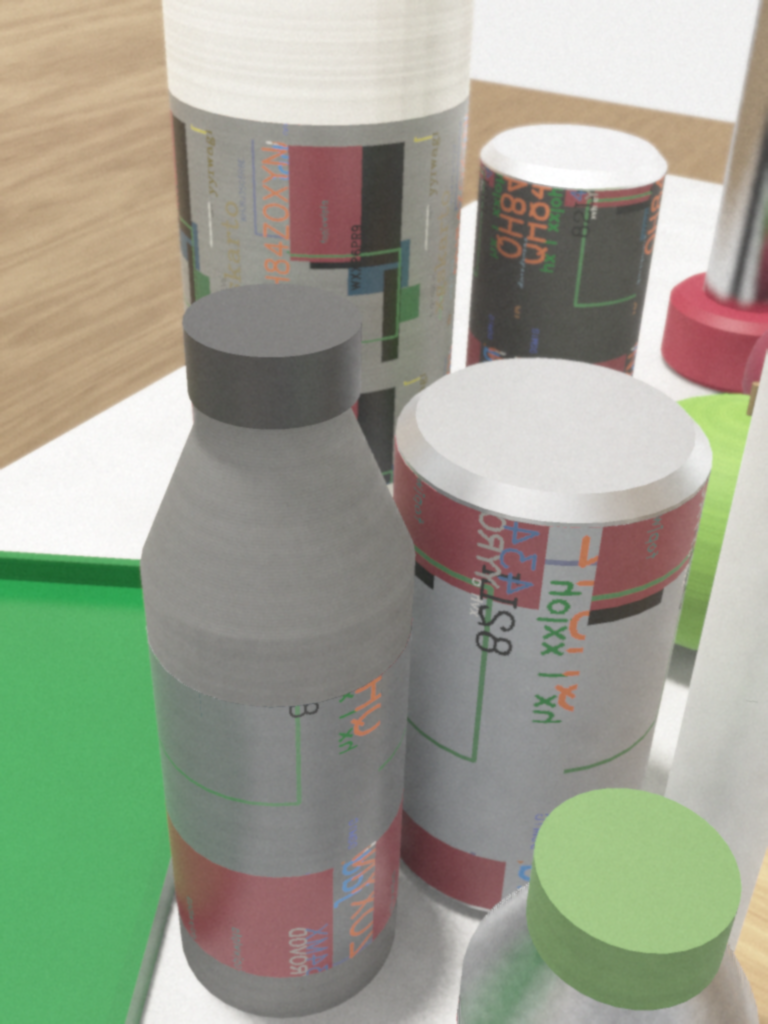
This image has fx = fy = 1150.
Seen from the camera, which is farther off, the point at (611, 124) or the can at (563, 245)?
point at (611, 124)
Of the point at (703, 874) and the bottle at (280, 657), is the latter farther from the camera? Write 1 for yes and 0 for no.
1
quick q: the point at (71, 598) under 0.19 m from the cam? Write 1 for yes and 0 for no.
0
depth of the point at (1, 1022)
(Unit: m) Just the number.
0.253
Which is more close to camera, the point at (101, 607) or the point at (706, 989)?
point at (706, 989)
Could you estimate how far the point at (19, 640) is from the camera (m)? Just the number.
0.360
